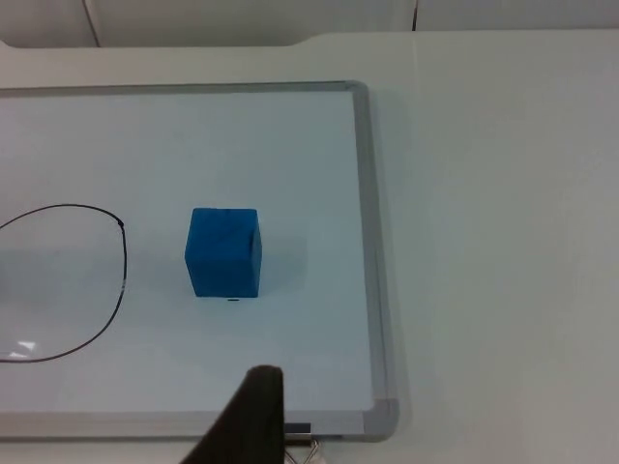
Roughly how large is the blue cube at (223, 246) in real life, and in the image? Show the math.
Actual size ≈ 6.6 cm
Endpoints: (222, 297), (224, 209)
Apparent size = sqrt((224 - 222)^2 + (297 - 209)^2) = 88 px
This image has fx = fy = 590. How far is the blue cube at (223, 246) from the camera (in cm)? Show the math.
Depth = focal length * actual size / apparent size = 590 * 6.6 / 88 = 44.2 cm
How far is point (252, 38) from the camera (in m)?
0.730
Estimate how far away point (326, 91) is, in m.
0.616
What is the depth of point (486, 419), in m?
0.385
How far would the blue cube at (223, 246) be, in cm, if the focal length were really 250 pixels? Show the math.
Depth = focal length * actual size / apparent size = 250 * 6.6 / 88 = 18.8 cm
